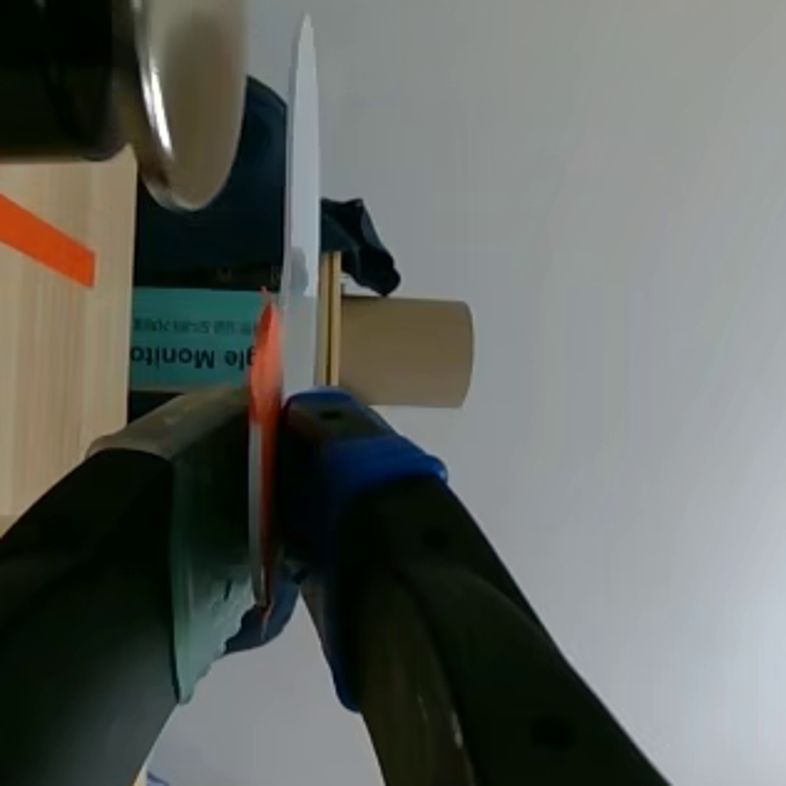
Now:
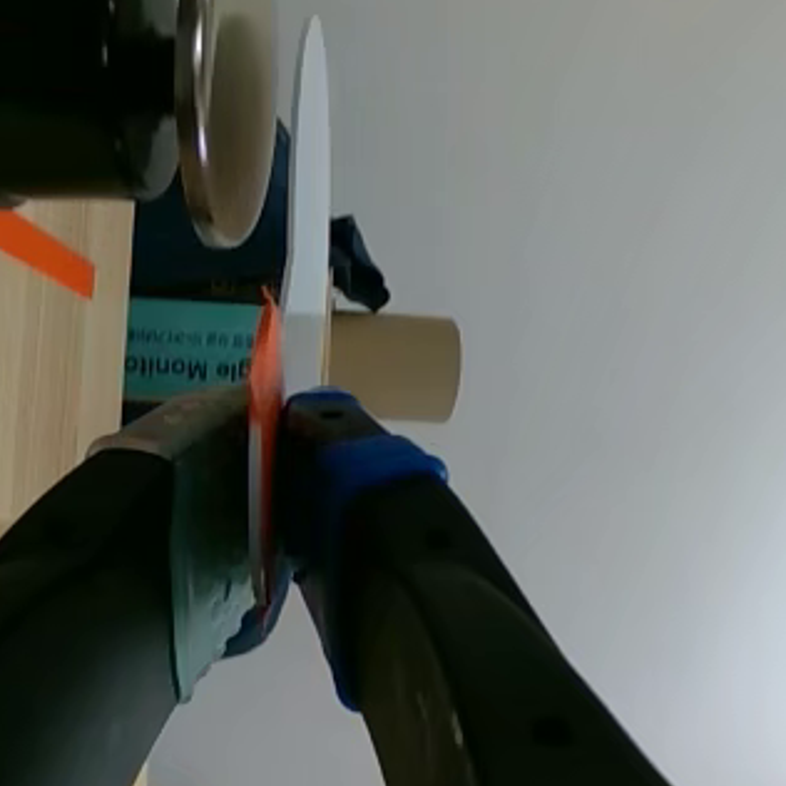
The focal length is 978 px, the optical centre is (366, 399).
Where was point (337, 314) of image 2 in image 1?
[346, 299]
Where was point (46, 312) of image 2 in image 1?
[43, 301]
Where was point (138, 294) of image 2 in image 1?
[142, 283]
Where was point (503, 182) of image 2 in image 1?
[515, 163]
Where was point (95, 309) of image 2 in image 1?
[97, 299]
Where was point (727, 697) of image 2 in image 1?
[752, 682]
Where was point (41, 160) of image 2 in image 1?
out of view
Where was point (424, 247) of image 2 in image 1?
[436, 231]
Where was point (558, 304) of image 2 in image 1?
[573, 287]
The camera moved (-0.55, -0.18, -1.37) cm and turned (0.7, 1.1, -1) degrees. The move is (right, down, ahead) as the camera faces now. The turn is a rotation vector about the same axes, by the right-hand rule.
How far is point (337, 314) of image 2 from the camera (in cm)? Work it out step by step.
In image 1: (346, 299)
Lens distortion: small
Corrected for the turn = (346, 299) rotated by (-0.7, -1.1, 1) degrees = (329, 311)
Shift in x = 329 − 337 = -8 px, too small to triangulate
Estimated depth ≈ 71.4 cm
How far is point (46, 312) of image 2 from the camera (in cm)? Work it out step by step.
In image 1: (43, 301)
Lens distortion: small
Corrected for the turn = (43, 301) rotated by (-0.7, -1.1, 1) degrees = (24, 307)
Shift in x = 24 − 46 = -22 px
Pixels from centre = 24 − 366 = -342 px
Depth = (focal length × move right − pixels from centre × move ahead) / shift = (978 × (-0.55) − (-342) × (-1.37)) / (-22) = (-537.9 − 468.54) / (-22) = -1006.44 / (-22) = 45.7 cm
